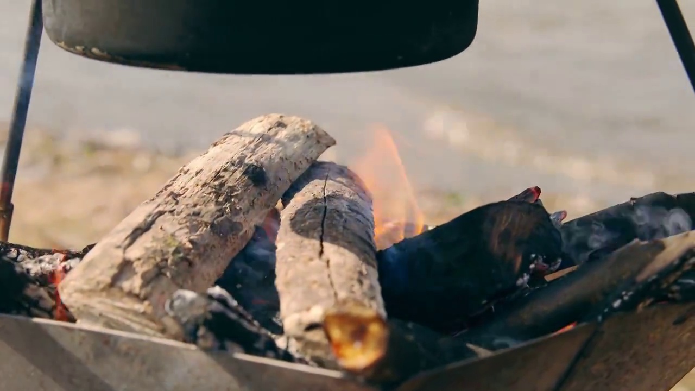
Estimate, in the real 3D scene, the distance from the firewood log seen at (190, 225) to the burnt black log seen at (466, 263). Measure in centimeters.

18.6 centimetres

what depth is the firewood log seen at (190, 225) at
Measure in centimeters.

80.0 centimetres

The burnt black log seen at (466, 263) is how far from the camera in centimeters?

77.3 centimetres

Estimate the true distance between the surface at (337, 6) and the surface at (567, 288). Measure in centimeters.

23.4 centimetres

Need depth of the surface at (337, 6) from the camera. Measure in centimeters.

66.9 centimetres

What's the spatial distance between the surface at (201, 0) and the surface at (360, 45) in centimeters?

9.3 centimetres

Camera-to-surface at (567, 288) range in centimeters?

75.0 centimetres

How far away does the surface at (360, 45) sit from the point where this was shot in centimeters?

67.8 centimetres

